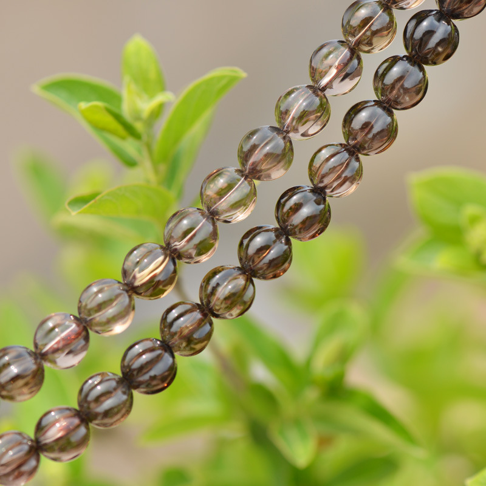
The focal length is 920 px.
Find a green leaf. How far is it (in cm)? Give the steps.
Location: (190, 126)
Edge pixels: (161, 179), (223, 67)
Span in pixels = sqrt((223 - 161)^2 + (179 - 67)^2) = 128 px
Physical span ≈ 2.1 cm
Distance from the camera = focal length * physical span / span in pixels = 920 * 2.1 / 128 = 15.1 cm
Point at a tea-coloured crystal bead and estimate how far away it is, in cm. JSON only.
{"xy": [106, 307], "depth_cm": 12.9}
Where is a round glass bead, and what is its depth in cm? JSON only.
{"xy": [62, 434], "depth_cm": 12.9}
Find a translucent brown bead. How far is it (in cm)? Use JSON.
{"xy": [105, 400], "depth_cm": 13.0}
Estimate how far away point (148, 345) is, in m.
0.132
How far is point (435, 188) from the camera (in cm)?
16.4
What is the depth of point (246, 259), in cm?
13.1
